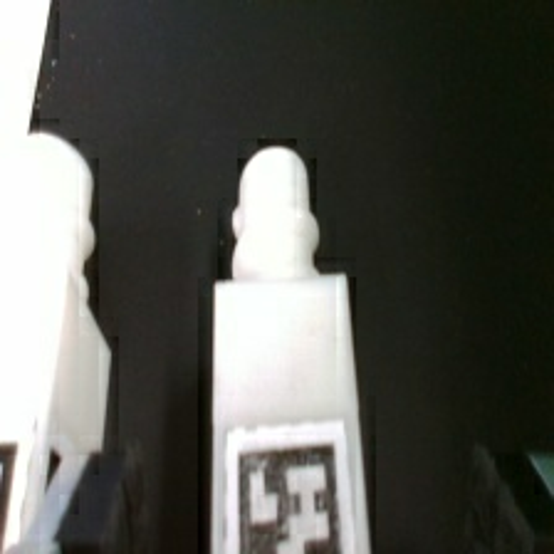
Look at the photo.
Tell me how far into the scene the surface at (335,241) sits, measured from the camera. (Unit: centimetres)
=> Approximately 12.7 cm.
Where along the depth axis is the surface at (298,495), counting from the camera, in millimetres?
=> Approximately 76 mm.
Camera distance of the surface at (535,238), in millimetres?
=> Approximately 132 mm.
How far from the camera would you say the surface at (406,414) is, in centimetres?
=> Approximately 11.3 cm.
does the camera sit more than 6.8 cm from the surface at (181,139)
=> Yes.
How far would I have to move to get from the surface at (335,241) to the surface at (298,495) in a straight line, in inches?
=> Approximately 2.4 in.
